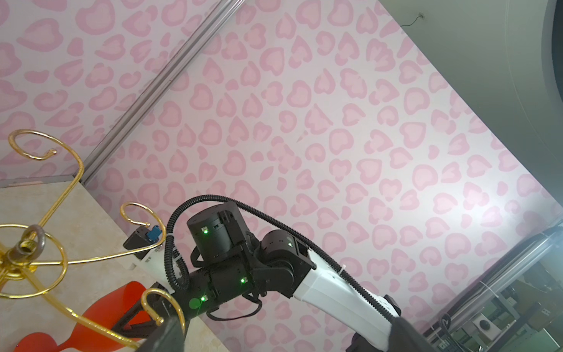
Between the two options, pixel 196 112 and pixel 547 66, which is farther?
pixel 547 66

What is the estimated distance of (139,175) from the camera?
785 mm

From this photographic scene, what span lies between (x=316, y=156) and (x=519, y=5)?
1773mm

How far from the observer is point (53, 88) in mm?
524

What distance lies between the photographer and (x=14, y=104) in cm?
48.7

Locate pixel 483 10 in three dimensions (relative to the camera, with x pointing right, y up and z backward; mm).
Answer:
(1343, 1023, -1735)

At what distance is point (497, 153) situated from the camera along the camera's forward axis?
71.1cm

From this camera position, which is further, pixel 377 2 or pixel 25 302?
pixel 377 2

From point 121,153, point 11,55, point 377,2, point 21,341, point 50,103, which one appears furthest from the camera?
point 121,153

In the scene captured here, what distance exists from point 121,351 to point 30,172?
0.464 m

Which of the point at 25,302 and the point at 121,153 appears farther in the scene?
the point at 121,153

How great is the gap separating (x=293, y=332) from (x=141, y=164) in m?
0.666

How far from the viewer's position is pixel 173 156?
2.545 feet

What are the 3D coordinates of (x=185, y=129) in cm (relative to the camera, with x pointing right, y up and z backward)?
(-28.5, 12.8, -76.8)

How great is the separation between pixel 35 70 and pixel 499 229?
44.46 inches

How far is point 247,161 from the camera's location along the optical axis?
2.507 feet

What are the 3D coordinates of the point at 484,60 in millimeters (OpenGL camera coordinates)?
(1555, 821, -1986)

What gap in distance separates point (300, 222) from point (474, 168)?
510 mm

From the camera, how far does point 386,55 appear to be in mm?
720

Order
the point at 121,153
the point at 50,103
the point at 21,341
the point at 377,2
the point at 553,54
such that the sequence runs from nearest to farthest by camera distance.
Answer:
the point at 21,341
the point at 50,103
the point at 377,2
the point at 121,153
the point at 553,54

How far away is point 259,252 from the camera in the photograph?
361mm

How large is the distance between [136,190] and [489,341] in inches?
41.52

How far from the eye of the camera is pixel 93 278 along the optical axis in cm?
56.5
